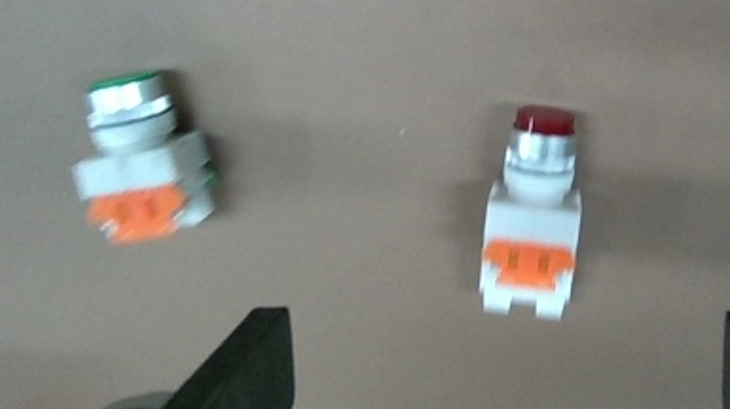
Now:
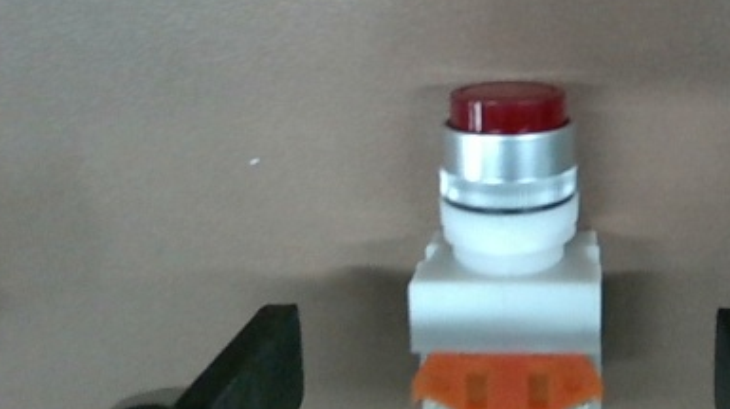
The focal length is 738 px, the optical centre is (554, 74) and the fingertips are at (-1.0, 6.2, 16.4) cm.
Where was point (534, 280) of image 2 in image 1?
[548, 208]
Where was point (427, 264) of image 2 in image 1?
[494, 195]
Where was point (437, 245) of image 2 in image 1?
[498, 186]
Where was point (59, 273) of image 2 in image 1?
[288, 180]
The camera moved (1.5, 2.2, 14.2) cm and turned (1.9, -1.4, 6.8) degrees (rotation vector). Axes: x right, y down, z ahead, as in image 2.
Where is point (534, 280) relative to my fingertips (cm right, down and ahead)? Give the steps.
In image 1: (548, 208)
Lens distortion: small
Without the rotation = (548, 208) rotated by (-1.9, 1.4, -6.8) degrees = (583, 232)
Disparity in x = 583 − 534 = 49 px
Pixels from centre = 583 − 554 = 29 px
Depth = (focal length × move right − pixels from centre × move ahead) ÷ disparity = (738 × 1.5 − 29 × 14.2) ÷ 49 = (1107 − 411.8) ÷ 49 = 695.2 ÷ 49 = 14.2 cm
Right of the camera = (x − centre x) × depth ÷ focal length = (534 − 554) × 14.2 ÷ 738 = -0.4 cm
Down from the camera = (y − centre y) × depth ÷ focal length = (280 − 74) × 14.2 ÷ 738 = 4.0 cm
From the fingertips = (right, down, depth) − fingertips = (-0.4, 4.0, 14.2) − (-1.0, 6.2, 16.4) = (0.6, -2.2, -2.2) cm
Is that point where the fingertips would close? no
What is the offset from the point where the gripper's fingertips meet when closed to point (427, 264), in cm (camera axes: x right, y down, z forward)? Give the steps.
In image 1: (494, 195)
Lens distortion: small
Without the rotation = (494, 195) rotated by (-1.9, 1.4, -6.8) degrees = (528, 225)
Disparity in x = 528 − 427 = 101 px
Pixels from centre = 528 − 554 = -26 px
Depth = (focal length × move right − pixels from centre × move ahead) ÷ disparity = (738 × 1.5 − (-26) × 14.2) ÷ 101 = (1107 − (-369.2)) ÷ 101 = 1476.2 ÷ 101 = 14.6 cm
Right of the camera = (x − centre x) × depth ÷ focal length = (427 − 554) × 14.6 ÷ 738 = -2.5 cm
Down from the camera = (y − centre y) × depth ÷ focal length = (264 − 74) × 14.6 ÷ 738 = 3.8 cm
From the fingertips = (right, down, depth) − fingertips = (-2.5, 3.8, 14.6) − (-1.0, 6.2, 16.4) = (-1.5, -2.4, -1.8) cm
Is that point where the fingertips would close? no
